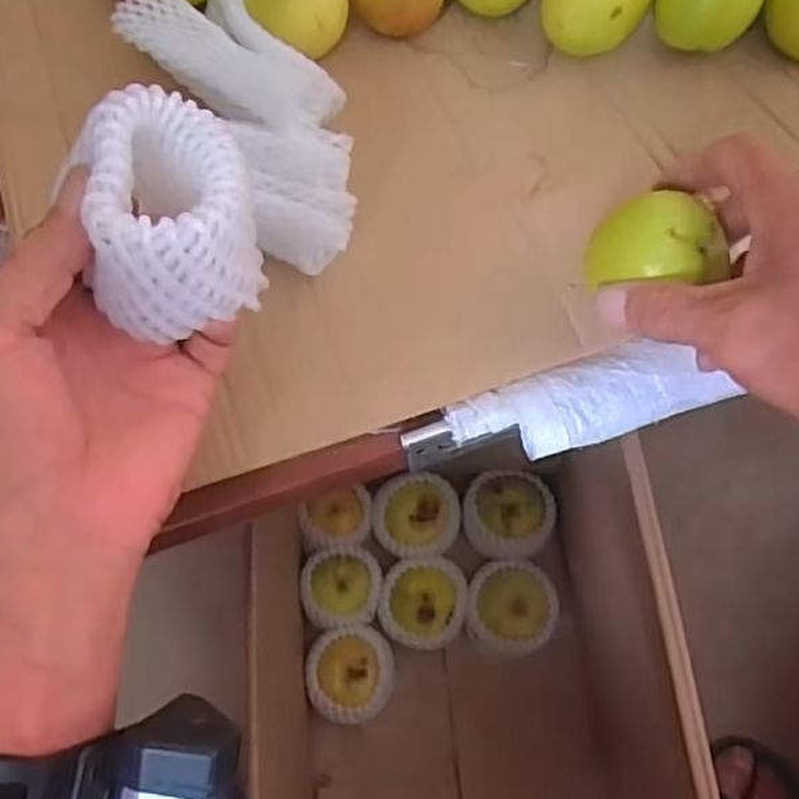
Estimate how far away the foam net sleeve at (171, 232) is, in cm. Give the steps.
Endpoints: (130, 84), (192, 335)
Real size ≈ 8.7 cm
Apparent size = √((192 − 130)² + (335 − 84)²) = 259 px
Focal length ≈ 780 px
Depth = focal length × real size ÷ apparent size = 780 × 8.7 ÷ 259 = 26.2 cm
